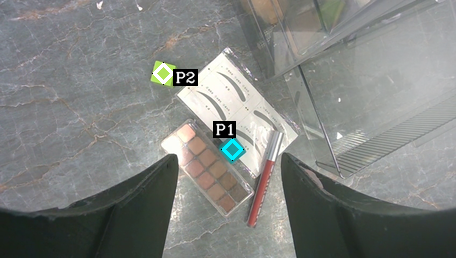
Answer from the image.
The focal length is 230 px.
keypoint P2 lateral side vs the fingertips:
Left
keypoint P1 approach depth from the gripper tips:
81 mm
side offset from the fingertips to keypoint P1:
4 mm right
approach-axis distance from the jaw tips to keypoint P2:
144 mm
